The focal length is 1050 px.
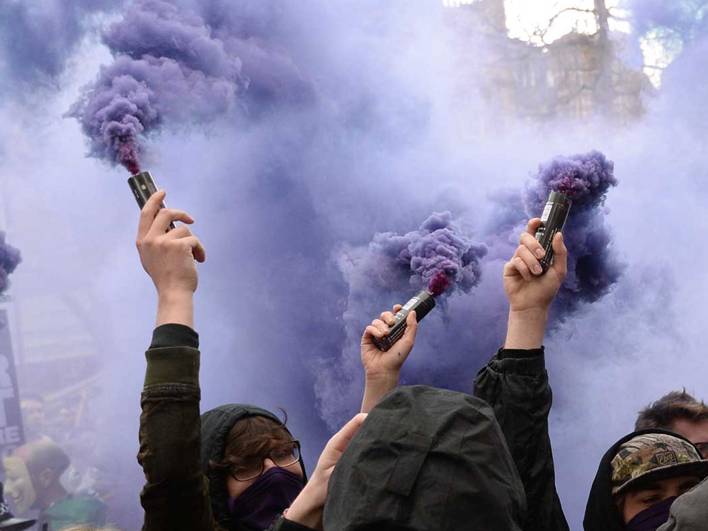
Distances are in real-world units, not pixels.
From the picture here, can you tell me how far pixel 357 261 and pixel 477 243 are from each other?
33.5 inches

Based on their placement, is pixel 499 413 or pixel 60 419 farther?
pixel 60 419

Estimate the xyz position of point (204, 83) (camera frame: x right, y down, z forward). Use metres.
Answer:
(-0.88, -1.08, 6.41)

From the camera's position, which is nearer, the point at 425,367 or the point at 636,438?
the point at 636,438

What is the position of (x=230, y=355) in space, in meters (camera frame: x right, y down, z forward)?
(-0.85, 0.63, 7.41)

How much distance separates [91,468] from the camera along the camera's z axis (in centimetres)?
780

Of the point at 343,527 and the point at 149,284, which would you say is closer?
the point at 343,527

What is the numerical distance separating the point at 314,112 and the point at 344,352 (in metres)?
1.62

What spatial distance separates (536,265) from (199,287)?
4.97 meters

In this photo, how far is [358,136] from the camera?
7.12 m

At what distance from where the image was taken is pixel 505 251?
6.53 meters

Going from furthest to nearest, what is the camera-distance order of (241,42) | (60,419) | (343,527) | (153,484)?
(60,419), (241,42), (153,484), (343,527)

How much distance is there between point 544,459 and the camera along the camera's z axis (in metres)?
2.77

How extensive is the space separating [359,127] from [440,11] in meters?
1.01

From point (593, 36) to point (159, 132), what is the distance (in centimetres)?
312

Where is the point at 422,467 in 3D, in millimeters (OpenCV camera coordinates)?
(119, 354, 1825)

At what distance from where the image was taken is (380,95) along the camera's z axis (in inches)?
281

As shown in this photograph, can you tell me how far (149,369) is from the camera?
2.69m

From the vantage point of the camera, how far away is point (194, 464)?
263 centimetres

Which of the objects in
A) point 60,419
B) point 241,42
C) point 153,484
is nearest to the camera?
point 153,484

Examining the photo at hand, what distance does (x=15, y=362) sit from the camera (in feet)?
27.4

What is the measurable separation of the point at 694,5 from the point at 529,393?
501 cm

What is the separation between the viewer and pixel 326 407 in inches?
281
